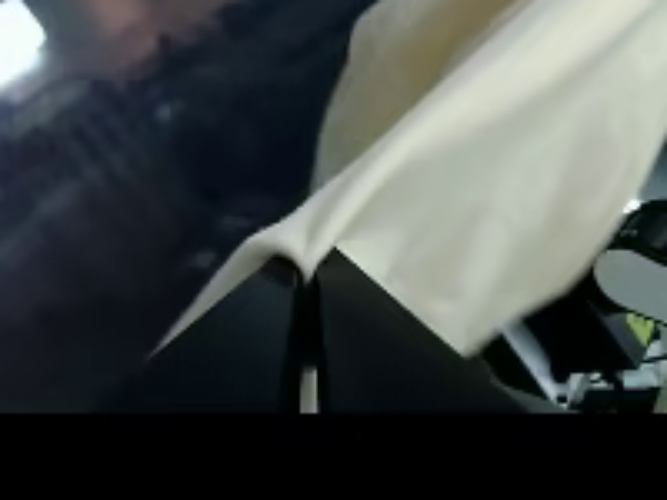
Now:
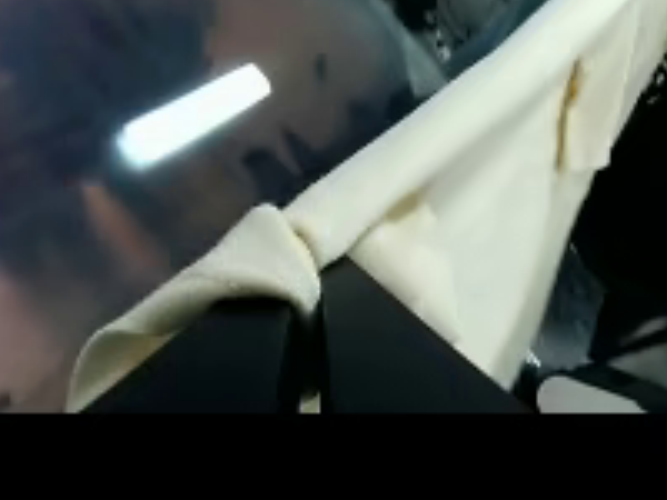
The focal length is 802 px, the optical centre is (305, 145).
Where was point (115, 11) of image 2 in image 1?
out of view
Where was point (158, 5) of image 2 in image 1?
out of view
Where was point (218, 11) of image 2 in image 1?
out of view
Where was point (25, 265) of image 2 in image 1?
out of view
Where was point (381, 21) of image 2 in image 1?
out of view
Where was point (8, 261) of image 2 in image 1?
out of view
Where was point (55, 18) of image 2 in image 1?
out of view
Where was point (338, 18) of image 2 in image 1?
out of view
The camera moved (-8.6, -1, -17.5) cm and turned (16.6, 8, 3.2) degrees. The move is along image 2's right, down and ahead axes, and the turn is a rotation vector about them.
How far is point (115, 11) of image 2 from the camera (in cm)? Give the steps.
In image 1: out of view, so can't triangulate
Depth ≈ 86.7 cm
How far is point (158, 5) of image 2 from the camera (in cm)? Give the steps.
In image 1: out of view, so can't triangulate
Depth ≈ 92.5 cm
